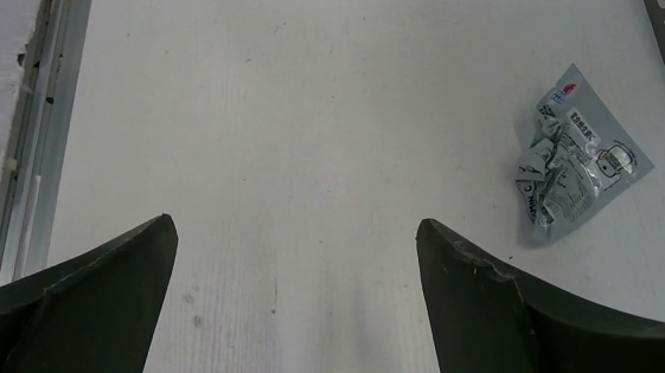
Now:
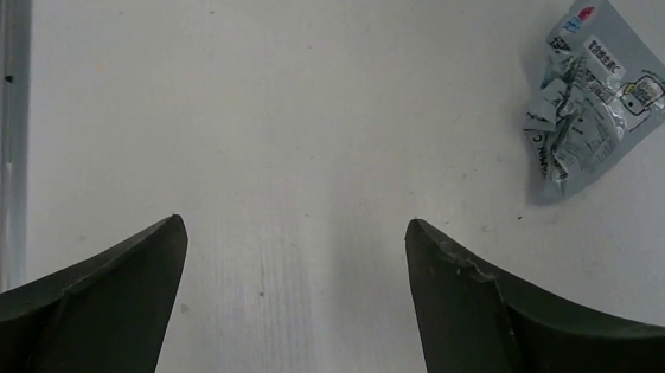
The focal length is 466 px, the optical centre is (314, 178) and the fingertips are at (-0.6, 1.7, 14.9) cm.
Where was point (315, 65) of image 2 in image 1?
[337, 112]
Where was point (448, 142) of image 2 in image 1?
[450, 188]
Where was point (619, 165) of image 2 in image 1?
[595, 218]
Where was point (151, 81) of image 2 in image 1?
[186, 112]
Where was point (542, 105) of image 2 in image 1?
[533, 159]
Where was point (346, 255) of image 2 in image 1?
[356, 278]
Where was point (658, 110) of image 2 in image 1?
[627, 175]
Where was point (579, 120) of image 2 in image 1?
[563, 176]
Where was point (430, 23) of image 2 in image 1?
[438, 87]
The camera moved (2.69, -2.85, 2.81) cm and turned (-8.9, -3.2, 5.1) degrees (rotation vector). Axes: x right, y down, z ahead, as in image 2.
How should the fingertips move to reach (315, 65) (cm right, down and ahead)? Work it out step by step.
In image 1: (337, 112)
Lens distortion: small
Without the rotation = (337, 112) rotated by (8.9, 3.2, -5.1) degrees = (355, 32)
Disparity in x = 355 - 315 = 40 px
Pixels from centre = 355 - 314 = 41 px
Depth = (focal length · move right - pixels from centre · move ahead) / disparity = (466 · 2.69 - 41 · 2.81) / 40 = (1253.54 - 115.21) / 40 = 1138.33 / 40 = 28.5 cm
Right of the camera = (x - centre x) · depth / focal length = (315 - 314) · 28.5 / 466 = 0.1 cm
Down from the camera = (y - centre y) · depth / focal length = (65 - 178) · 28.5 / 466 = -6.9 cm
From the fingertips = (right, down, depth) - fingertips = (0.1, -6.9, 28.5) - (-0.6, 1.7, 14.9) = (0.7, -8.6, 13.6) cm
Would the fingertips close on that exact spot? no
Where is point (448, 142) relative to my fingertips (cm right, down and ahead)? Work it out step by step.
In image 1: (450, 188)
Lens distortion: small
Without the rotation = (450, 188) rotated by (8.9, 3.2, -5.1) degrees = (478, 101)
Disparity in y = 101 - 142 = -41 px
Pixels from centre = 101 - 178 = -77 px
Depth = (focal length · move down - pixels from centre · move ahead) / disparity = (466 · (-2.85) - (-77) · 2.81) / (-41) = (-1328.1 - (-216.37)) / (-41) = -1111.73 / (-41) = 27.1 cm
Right of the camera = (x - centre x) · depth / focal length = (448 - 314) · 27.1 / 466 = 7.8 cm
Down from the camera = (y - centre y) · depth / focal length = (142 - 178) · 27.1 / 466 = -2.1 cm
From the fingertips = (right, down, depth) - fingertips = (7.8, -2.1, 27.1) - (-0.6, 1.7, 14.9) = (8.4, -3.8, 12.2) cm
Would the fingertips close on that exact spot? no
